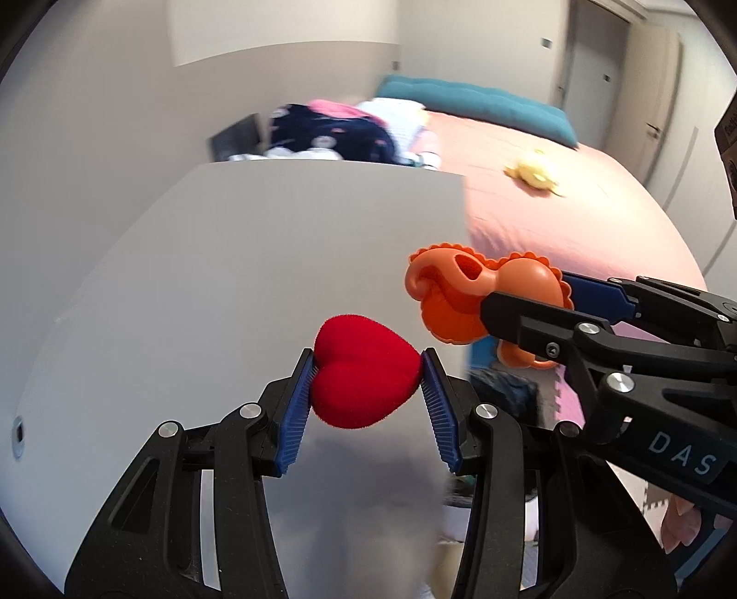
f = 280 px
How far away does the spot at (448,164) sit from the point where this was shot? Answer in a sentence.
The depth is 973 mm.
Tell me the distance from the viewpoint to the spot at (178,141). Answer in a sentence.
The spot at (178,141) sits about 372 mm away.
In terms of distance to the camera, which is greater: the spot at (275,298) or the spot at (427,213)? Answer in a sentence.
The spot at (427,213), it's more distant.
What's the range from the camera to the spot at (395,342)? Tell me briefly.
Somewhere near 110 mm.
